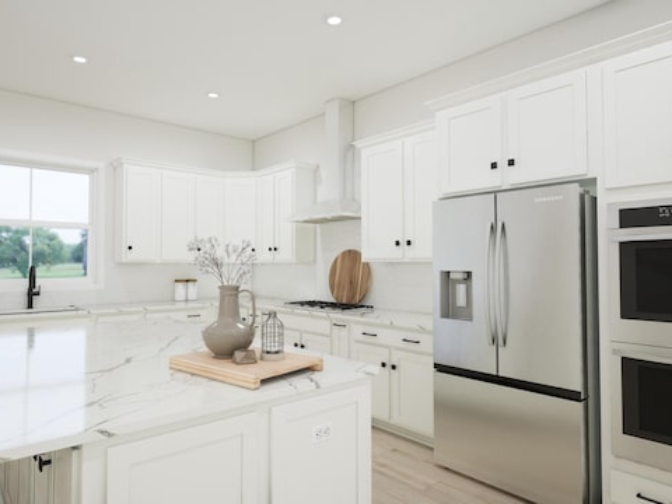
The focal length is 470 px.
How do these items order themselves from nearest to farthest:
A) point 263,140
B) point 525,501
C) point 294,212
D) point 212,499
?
1. point 212,499
2. point 525,501
3. point 294,212
4. point 263,140

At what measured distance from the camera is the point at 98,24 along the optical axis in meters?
3.17

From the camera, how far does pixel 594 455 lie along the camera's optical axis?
8.15 feet

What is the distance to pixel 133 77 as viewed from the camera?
13.4 ft

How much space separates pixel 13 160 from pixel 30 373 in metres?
3.60

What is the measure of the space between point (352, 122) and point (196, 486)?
3999mm

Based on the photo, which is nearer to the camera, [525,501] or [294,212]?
[525,501]

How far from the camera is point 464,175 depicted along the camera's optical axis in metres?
3.08

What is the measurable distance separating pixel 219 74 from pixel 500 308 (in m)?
3.02

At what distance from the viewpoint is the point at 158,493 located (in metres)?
1.29

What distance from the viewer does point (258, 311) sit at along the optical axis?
491 cm

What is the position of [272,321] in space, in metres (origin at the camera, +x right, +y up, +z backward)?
(-0.25, -0.27, -1.80)

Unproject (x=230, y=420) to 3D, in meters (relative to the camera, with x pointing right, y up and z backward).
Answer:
(-0.33, -0.52, -1.45)

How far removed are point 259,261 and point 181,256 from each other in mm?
874

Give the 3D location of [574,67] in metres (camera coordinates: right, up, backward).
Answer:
(1.29, 1.00, -2.59)

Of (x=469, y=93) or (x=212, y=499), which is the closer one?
(x=212, y=499)

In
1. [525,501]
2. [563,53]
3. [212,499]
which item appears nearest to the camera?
[212,499]

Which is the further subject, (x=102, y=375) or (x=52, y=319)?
(x=52, y=319)

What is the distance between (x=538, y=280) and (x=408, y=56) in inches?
84.9

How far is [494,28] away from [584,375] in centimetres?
238

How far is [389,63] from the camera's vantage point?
3898 millimetres

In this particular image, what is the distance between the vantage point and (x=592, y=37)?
308 centimetres

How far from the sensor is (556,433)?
98.6 inches
